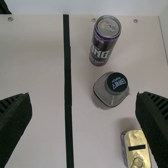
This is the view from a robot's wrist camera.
the black-capped bottle seen at (110,91) vs the spot at pixel (50,18) nearer: the black-capped bottle seen at (110,91)
the spot at pixel (108,82) depth from viewpoint: 10.6 inches
the spot at pixel (12,107) compared to the spot at pixel (160,12), nearer: the spot at pixel (12,107)
the spot at pixel (159,142) z distance from camera: 2.9 inches
distance between the spot at pixel (50,18) and the black-capped bottle seen at (110,91): 13.7 inches
depth to the spot at pixel (80,41): 18.6 inches
the spot at pixel (18,5) distance to camera: 18.0 inches
